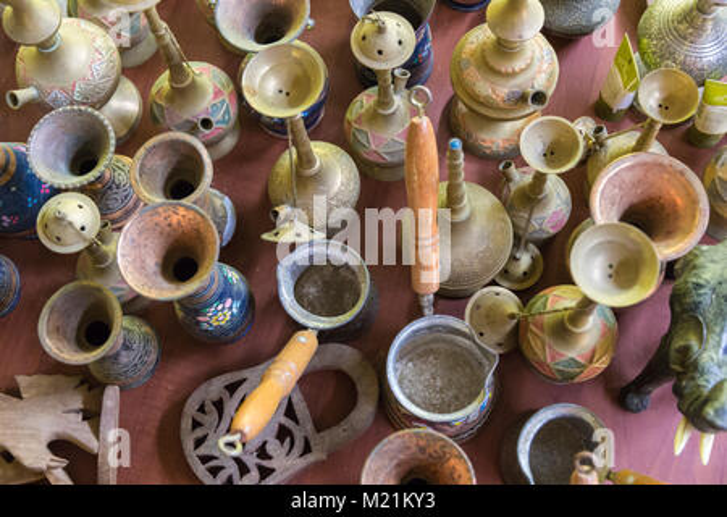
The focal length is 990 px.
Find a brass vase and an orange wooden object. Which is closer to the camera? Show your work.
Brass vase: at (306, 157), depth ≈ 83.9 cm
Orange wooden object: at (424, 202), depth ≈ 71.8 cm
Compare the depths: 71.8 < 83.9
Answer: orange wooden object
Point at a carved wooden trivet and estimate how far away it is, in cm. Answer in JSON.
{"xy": [280, 432], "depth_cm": 83.6}
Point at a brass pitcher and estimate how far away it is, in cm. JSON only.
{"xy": [383, 99], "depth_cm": 84.7}
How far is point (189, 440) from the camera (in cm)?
82.3
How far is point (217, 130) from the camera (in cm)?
90.0
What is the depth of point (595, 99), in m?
0.93
